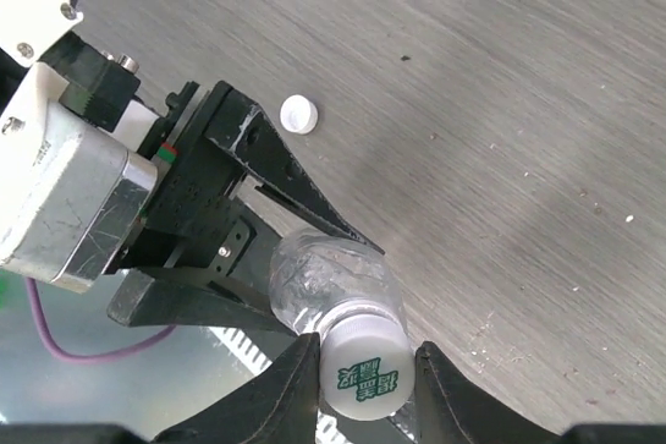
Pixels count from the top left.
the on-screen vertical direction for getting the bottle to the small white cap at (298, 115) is up
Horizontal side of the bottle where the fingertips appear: right
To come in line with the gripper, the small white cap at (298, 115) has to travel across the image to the right.
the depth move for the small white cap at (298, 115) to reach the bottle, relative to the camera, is closer
